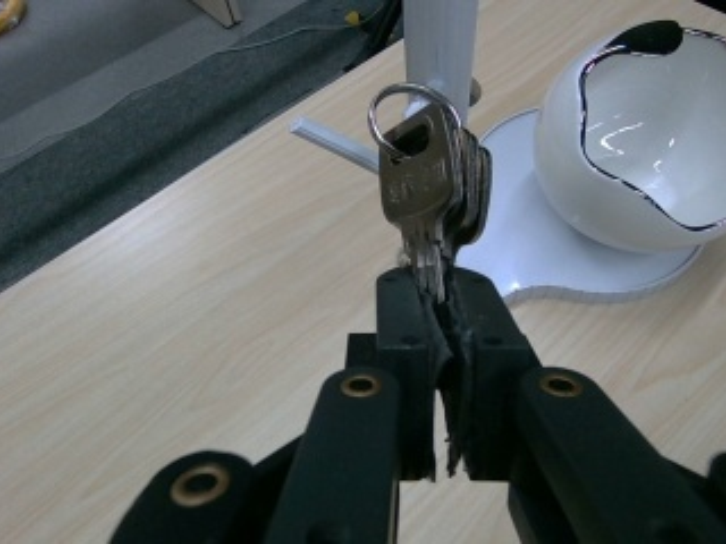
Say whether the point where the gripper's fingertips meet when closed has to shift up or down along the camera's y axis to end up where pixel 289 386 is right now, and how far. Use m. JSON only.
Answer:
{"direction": "down", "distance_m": 0.063}

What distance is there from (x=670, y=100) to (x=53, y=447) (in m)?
0.441

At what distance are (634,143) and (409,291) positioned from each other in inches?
11.41

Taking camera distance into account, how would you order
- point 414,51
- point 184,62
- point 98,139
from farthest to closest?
point 184,62 > point 98,139 > point 414,51

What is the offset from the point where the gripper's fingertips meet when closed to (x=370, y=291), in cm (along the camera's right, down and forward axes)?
(-1.0, 0.6, 22.1)

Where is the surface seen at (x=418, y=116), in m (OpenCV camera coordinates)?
(0.014, -0.039, 0.123)

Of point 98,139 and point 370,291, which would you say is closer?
point 370,291

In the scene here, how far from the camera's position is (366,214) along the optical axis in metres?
0.366

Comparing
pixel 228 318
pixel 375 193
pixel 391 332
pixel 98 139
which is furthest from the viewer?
pixel 98 139

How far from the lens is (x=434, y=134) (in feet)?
0.377

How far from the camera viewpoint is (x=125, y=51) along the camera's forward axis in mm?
1627

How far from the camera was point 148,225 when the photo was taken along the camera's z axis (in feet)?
1.256

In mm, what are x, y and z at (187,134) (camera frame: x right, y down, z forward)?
(-492, -386, 1411)

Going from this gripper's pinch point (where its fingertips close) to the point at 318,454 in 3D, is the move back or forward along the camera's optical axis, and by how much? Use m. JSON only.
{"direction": "back", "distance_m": 0.053}

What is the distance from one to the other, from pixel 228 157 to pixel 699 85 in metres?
0.342

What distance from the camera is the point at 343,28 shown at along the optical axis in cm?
157.9

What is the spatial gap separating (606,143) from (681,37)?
0.081m

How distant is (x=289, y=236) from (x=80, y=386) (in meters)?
0.165

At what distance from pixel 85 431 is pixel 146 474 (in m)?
0.051

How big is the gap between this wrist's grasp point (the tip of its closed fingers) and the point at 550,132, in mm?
207

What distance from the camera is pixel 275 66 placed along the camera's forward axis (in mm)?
1518

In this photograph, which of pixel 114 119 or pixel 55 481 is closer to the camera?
pixel 55 481

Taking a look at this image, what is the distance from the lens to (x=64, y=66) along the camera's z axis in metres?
1.616

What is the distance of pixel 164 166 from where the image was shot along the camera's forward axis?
1357mm

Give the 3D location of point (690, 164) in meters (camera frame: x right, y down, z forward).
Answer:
(0.214, -0.070, 0.307)

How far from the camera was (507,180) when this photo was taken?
0.350 m

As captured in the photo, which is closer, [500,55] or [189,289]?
[189,289]
